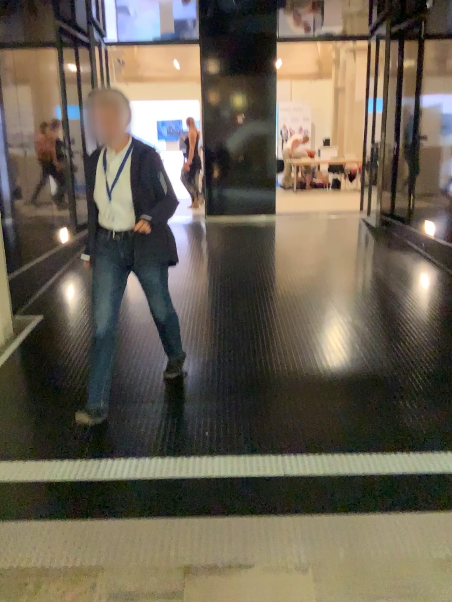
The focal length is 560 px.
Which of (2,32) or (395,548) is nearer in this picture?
(395,548)

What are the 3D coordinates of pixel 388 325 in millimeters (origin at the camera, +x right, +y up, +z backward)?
(1216, -186, -4176)

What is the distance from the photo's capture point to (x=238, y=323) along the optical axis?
4362mm

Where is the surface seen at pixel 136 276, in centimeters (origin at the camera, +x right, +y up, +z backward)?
(-51, 14, -316)

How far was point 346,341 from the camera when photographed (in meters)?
3.98

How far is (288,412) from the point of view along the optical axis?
3.12 metres

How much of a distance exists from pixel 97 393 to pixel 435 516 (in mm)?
1724

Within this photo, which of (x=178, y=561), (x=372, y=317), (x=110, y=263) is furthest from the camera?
(x=372, y=317)

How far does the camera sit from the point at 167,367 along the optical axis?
138 inches

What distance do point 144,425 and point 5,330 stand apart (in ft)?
6.04

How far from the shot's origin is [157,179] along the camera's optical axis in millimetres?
2788

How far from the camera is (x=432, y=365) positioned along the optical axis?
11.7 feet

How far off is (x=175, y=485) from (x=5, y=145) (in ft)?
10.8

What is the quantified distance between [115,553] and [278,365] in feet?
5.97

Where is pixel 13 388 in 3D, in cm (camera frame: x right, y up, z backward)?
(-131, -54, -345)

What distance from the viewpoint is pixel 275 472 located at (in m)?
2.57

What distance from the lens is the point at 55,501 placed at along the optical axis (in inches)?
96.0

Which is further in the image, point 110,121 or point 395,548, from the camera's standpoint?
point 110,121

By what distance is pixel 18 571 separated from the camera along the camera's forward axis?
205cm

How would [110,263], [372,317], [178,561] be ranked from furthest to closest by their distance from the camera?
[372,317]
[110,263]
[178,561]

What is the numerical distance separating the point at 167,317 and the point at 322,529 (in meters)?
1.55

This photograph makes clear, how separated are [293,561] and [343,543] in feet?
0.72

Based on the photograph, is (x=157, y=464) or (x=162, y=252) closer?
(x=157, y=464)
